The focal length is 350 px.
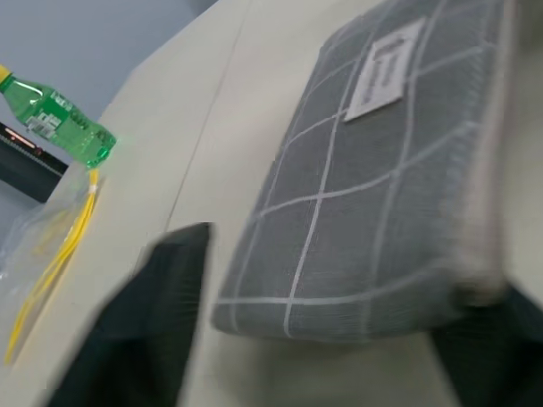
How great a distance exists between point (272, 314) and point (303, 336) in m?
0.016

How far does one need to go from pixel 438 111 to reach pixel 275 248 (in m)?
0.067

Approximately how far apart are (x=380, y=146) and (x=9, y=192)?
101.7 cm

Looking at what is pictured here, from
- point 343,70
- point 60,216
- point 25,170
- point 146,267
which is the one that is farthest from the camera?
point 25,170

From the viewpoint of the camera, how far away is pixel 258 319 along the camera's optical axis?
112 mm

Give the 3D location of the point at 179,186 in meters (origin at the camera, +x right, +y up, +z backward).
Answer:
(-0.079, 0.015, -0.305)

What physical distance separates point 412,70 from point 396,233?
0.070 m

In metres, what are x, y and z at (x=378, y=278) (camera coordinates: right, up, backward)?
(0.024, -0.017, -0.080)

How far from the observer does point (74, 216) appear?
41.6 cm

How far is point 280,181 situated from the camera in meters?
0.148

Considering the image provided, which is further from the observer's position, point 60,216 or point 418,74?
point 60,216

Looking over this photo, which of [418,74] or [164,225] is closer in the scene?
[418,74]

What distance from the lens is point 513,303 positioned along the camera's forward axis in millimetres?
63

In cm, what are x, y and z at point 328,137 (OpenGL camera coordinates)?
(2.2, 2.6, -14.0)

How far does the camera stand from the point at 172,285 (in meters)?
0.072

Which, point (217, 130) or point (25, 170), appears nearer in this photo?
point (217, 130)

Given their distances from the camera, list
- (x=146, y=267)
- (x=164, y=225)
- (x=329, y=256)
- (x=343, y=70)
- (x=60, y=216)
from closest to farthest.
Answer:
(x=146, y=267), (x=329, y=256), (x=343, y=70), (x=164, y=225), (x=60, y=216)

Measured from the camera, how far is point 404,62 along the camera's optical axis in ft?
0.427

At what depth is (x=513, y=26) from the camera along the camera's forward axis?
0.354 feet

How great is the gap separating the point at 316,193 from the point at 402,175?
3.6 centimetres

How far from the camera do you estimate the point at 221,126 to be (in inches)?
12.68

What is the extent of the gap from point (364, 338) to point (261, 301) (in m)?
0.042

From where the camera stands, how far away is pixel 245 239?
147 millimetres
